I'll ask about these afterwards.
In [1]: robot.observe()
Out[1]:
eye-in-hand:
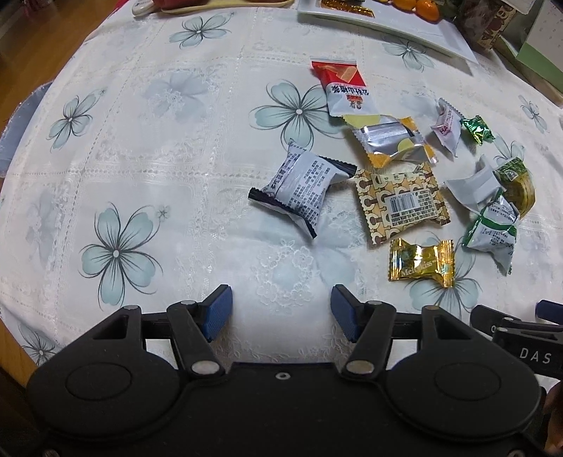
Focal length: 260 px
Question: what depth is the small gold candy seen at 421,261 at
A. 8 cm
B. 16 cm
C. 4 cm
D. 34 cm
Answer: B.

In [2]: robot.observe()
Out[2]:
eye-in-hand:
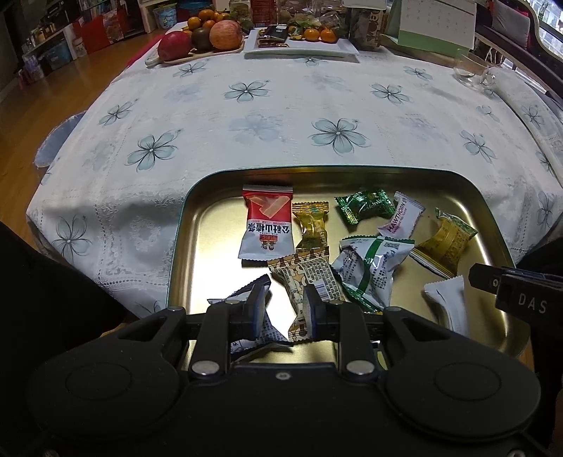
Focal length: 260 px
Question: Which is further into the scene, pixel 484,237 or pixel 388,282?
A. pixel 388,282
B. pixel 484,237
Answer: B.

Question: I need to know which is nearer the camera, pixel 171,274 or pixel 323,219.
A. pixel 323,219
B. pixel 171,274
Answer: B.

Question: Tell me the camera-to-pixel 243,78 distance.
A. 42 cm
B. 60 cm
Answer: A.

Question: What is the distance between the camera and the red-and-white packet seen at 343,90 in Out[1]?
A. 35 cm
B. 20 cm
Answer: B.

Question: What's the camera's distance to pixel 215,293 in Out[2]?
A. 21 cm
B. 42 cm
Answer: A.

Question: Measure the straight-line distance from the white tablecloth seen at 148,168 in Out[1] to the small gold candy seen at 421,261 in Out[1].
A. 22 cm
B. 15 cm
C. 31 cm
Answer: A.

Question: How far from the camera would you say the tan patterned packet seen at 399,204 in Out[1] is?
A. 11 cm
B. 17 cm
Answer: B.

